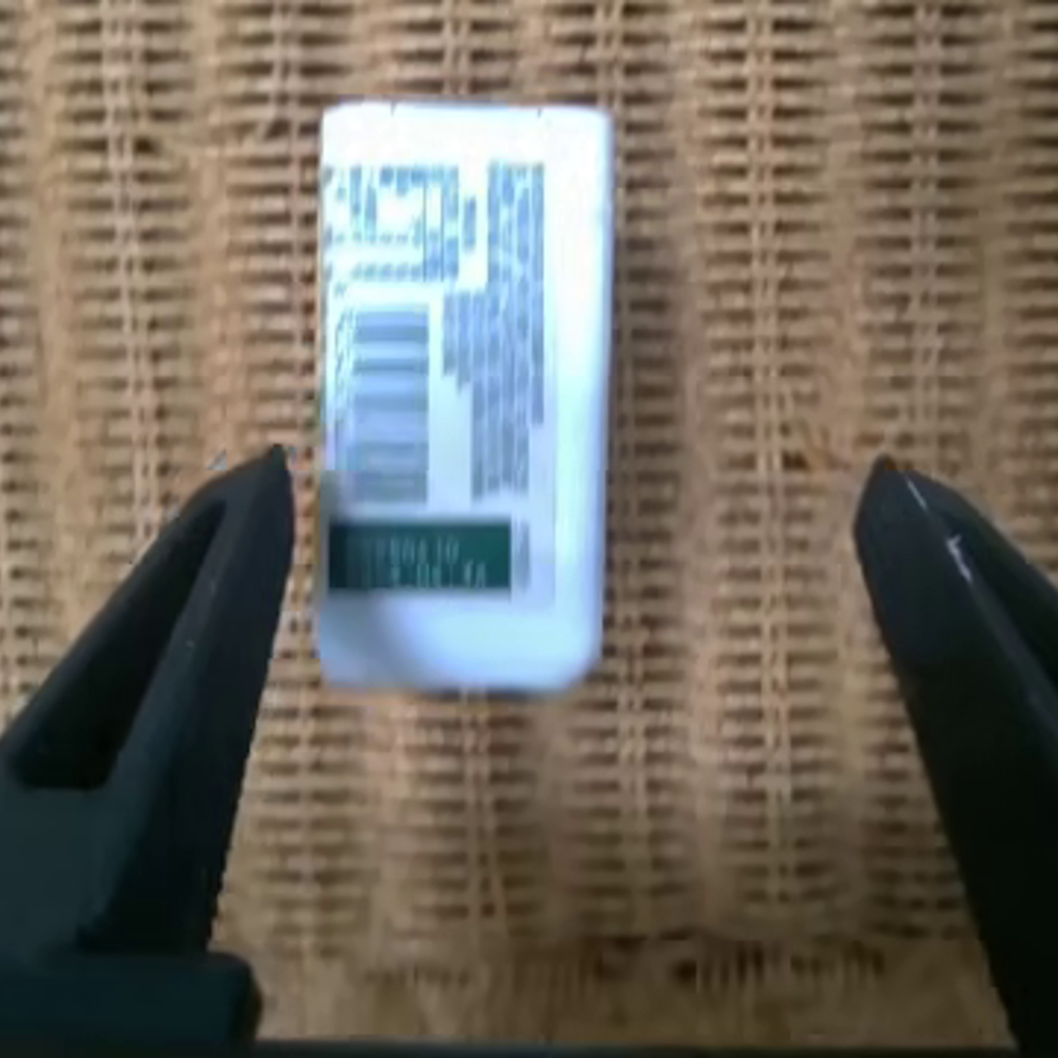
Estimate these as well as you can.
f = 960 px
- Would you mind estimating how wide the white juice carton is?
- 39 mm
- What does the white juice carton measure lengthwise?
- 81 mm
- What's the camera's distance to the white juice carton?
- 132 mm
